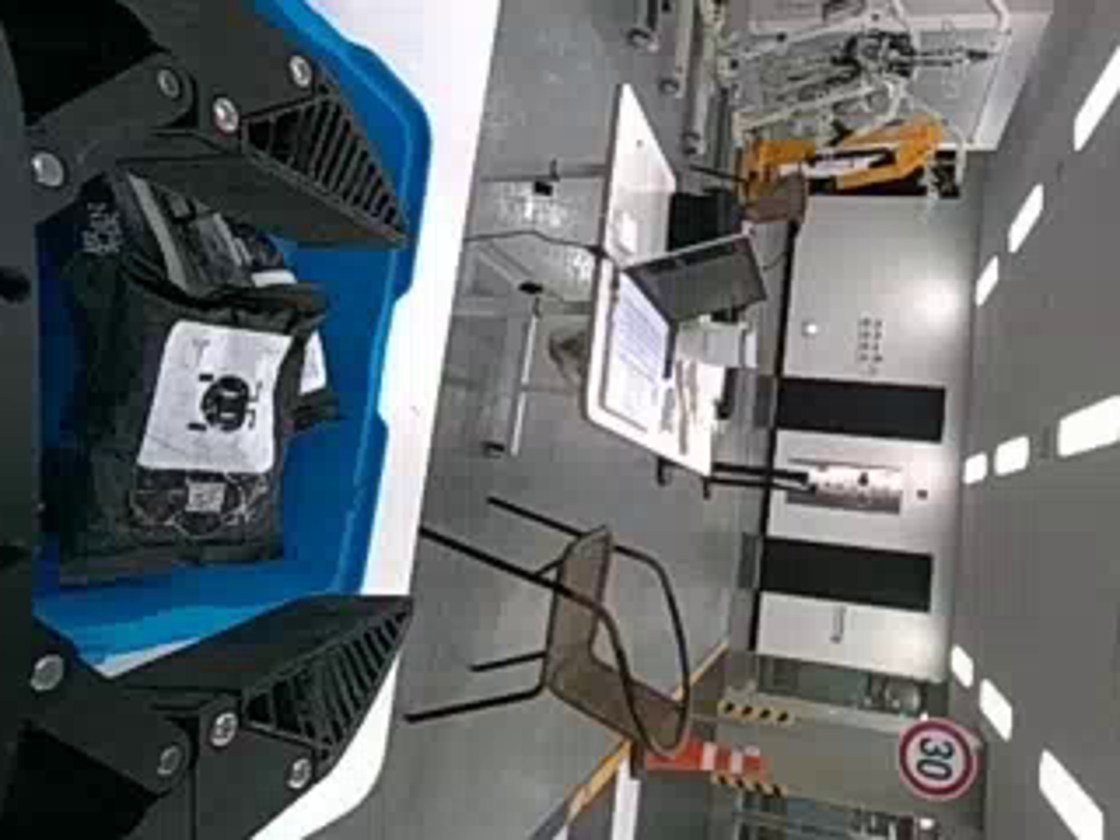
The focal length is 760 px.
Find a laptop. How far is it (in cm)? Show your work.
Position in the image: (698, 281)
Opposite edges: (604, 393), (731, 234)
Apparent span = sqrt((731 - 604)^2 + (393 - 234)^2) = 203 px
True span ≈ 34.5 cm
Distance = focal length * true span / apparent span = 760 * 34.5 / 203 = 129.2 cm
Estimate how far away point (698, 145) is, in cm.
467.6
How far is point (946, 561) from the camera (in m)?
8.636
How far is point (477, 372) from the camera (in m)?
2.326
